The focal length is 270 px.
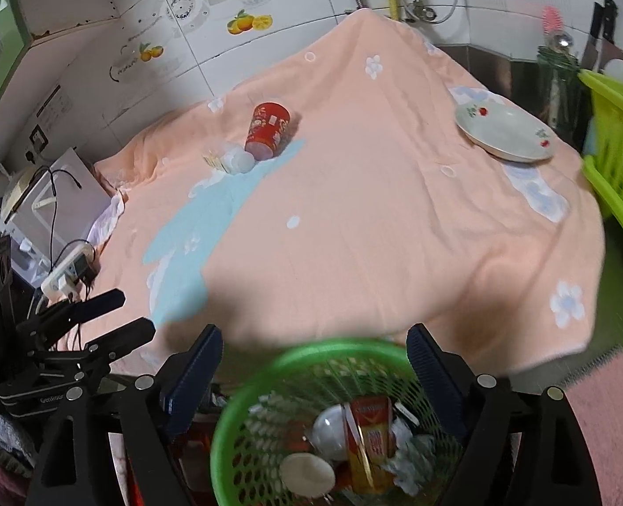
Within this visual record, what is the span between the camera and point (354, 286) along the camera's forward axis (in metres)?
0.27

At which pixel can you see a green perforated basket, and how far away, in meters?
(243, 432), 0.257 meters

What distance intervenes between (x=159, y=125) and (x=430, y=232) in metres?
0.67

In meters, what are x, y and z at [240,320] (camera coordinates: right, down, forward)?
(-0.078, 0.074, 0.284)

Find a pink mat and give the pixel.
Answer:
(600, 405)

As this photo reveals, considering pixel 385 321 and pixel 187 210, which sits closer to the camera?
pixel 385 321

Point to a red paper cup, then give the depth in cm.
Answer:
[268, 128], 46.1 cm

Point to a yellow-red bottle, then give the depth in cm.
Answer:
(369,438), 28.0 cm

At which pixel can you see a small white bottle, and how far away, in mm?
(234,159), 470 mm

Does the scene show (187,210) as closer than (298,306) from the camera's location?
No

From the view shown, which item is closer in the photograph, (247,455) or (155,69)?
(247,455)

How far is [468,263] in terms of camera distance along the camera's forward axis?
0.22 metres

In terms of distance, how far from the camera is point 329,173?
40.1 cm

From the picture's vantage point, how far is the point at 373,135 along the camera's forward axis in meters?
0.43

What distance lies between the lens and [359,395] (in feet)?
1.16

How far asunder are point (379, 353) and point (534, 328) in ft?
0.51

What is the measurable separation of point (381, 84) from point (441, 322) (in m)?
0.41

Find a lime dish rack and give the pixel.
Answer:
[622, 150]

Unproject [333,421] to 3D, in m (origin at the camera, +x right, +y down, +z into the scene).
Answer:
(0.034, 0.260, 0.360)

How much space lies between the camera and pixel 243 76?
1.704 ft

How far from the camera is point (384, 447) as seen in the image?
27.1cm

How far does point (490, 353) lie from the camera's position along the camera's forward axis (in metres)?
0.18

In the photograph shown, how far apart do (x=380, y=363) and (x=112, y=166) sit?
0.80 meters
